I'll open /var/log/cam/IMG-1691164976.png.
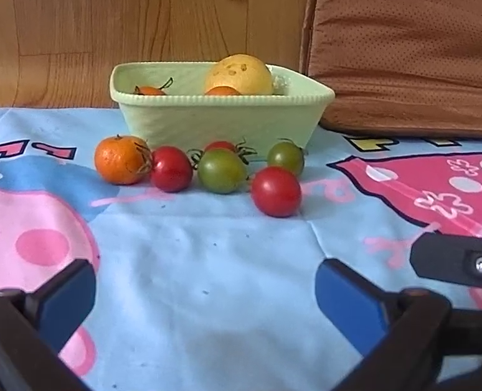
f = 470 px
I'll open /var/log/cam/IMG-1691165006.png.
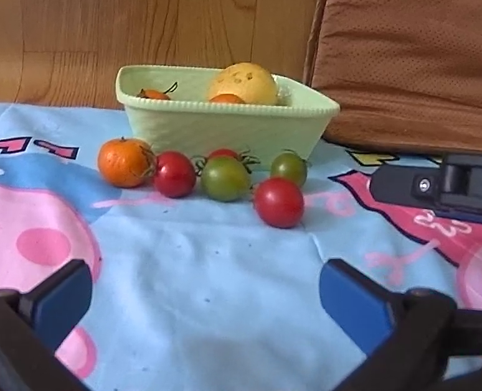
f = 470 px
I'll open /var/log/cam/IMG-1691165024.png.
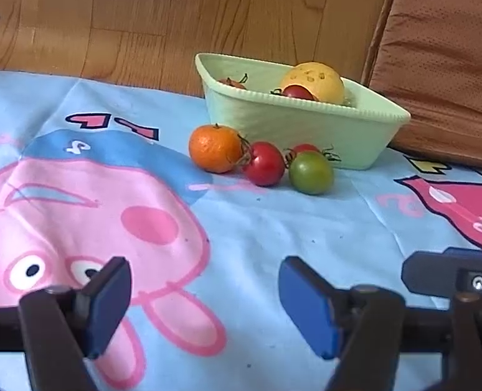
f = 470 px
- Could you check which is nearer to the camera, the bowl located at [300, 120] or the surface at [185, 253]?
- The surface at [185, 253] is closer.
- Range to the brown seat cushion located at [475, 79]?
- Looks like 0.554 m.
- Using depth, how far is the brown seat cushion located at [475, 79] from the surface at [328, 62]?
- Best guess: 0.210 m.
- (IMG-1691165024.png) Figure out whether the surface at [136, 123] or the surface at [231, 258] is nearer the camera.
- Should be the surface at [231, 258].
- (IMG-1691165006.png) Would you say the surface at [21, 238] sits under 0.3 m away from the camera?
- yes
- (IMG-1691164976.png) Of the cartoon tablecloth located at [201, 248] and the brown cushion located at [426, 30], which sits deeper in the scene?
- I think the brown cushion.
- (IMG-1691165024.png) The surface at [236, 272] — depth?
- Maybe 0.224 m.
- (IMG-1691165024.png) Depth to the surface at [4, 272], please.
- 0.182 m from the camera.
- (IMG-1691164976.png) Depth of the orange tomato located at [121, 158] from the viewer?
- 0.288 m.
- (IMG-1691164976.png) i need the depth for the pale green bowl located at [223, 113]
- Close to 0.320 m.
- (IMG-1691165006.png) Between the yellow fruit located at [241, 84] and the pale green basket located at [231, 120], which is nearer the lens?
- The pale green basket, it seems.
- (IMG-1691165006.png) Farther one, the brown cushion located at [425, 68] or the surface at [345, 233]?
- It's the brown cushion located at [425, 68].
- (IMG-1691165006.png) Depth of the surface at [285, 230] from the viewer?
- Around 0.274 m.
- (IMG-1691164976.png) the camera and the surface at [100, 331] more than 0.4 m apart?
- no
